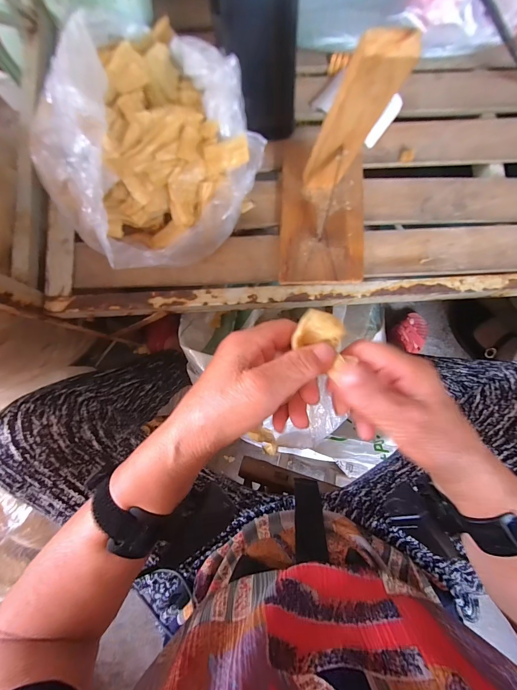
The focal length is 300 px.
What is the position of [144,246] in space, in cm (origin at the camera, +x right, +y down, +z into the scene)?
(-13.2, -11.4, 34.2)

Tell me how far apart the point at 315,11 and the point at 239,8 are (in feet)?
0.374

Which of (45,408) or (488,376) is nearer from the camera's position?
(45,408)

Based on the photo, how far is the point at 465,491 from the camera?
0.652 feet

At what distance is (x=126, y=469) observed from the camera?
20.0cm

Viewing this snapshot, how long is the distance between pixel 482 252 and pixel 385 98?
9.68 inches

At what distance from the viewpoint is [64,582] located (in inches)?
7.60

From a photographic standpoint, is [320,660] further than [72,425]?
No

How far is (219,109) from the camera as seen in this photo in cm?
30.7

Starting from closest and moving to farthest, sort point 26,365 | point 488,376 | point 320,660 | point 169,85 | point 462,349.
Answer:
point 320,660 < point 169,85 < point 488,376 < point 26,365 < point 462,349

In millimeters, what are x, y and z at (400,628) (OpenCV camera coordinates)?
(102, 203, 212)

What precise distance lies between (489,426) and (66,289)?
52.3 centimetres

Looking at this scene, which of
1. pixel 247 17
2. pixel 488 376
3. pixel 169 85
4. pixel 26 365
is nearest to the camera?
pixel 247 17

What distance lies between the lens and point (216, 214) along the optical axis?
335 mm

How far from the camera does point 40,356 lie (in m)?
0.467

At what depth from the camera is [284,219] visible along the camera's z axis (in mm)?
363

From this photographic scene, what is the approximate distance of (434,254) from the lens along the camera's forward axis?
375 millimetres

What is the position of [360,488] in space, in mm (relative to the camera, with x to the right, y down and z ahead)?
(131, 184, 378)

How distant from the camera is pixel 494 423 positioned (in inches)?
13.39

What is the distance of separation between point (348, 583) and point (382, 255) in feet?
1.145

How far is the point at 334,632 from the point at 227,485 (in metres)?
0.210

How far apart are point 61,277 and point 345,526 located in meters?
0.440

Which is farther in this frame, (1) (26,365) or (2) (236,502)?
(1) (26,365)
